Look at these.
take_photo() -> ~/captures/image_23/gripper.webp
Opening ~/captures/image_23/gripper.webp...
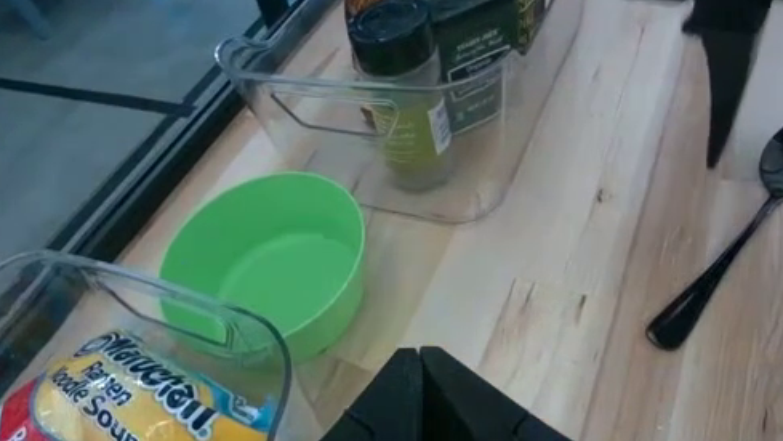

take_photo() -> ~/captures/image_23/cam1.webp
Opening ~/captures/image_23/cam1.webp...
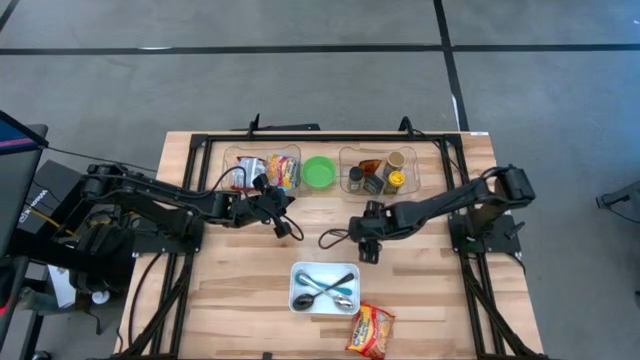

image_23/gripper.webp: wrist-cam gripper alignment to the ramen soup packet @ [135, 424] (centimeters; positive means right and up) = -9.5, -5.5
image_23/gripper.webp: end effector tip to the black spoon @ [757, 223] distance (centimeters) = 25.6
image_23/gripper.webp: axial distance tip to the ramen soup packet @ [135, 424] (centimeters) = 5.5
